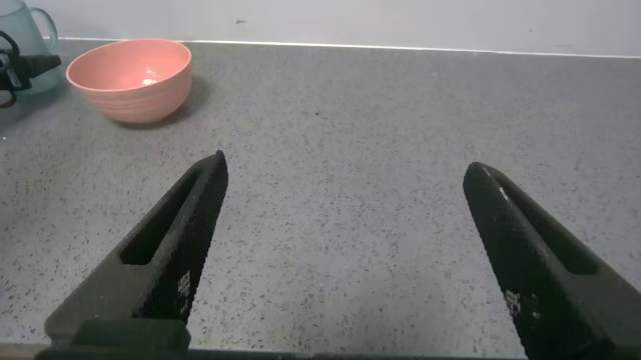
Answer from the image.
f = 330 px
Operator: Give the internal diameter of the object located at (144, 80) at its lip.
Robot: 0.136 m
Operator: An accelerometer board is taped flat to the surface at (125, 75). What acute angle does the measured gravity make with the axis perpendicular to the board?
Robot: 57°
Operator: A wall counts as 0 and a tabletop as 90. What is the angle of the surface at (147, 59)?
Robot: 32°
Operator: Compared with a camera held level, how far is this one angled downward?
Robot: 45°
